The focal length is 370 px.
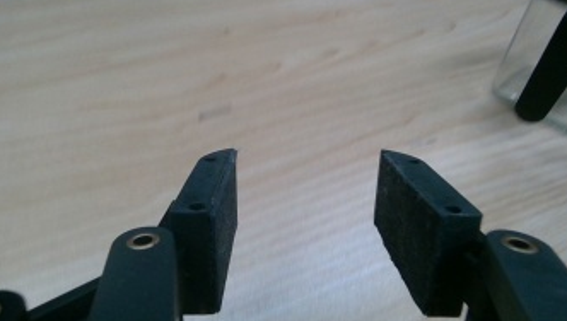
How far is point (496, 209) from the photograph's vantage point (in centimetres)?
18.4

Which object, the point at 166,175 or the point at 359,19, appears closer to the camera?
the point at 166,175

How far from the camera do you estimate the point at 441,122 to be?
9.12 inches

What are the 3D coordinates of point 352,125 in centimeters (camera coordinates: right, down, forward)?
(4.2, -2.1, 22.8)

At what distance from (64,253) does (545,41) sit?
27.8cm

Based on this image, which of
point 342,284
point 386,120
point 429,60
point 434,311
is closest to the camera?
point 434,311

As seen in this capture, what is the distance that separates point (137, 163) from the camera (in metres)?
0.20

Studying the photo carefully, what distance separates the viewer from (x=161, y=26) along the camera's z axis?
32.0 centimetres

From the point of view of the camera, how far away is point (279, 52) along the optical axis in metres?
0.29

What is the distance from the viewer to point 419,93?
25.4 cm

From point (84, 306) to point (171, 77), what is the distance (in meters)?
0.22

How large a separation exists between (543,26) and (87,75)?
11.59 inches

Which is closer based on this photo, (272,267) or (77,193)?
(272,267)

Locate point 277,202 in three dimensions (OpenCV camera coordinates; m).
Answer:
(-0.003, 0.021, 0.185)

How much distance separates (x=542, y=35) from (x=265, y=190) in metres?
0.18

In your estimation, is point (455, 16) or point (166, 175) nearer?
point (166, 175)

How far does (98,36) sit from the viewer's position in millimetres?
305

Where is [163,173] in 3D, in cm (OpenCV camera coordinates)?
(-6.5, 0.7, 19.8)

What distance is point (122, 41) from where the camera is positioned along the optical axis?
29.9 cm

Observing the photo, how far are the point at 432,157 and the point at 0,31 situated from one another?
0.36 meters

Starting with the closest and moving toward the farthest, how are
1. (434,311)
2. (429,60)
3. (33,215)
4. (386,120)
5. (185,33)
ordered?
1. (434,311)
2. (33,215)
3. (386,120)
4. (429,60)
5. (185,33)

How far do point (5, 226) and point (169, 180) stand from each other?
0.259 feet

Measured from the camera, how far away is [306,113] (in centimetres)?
23.6
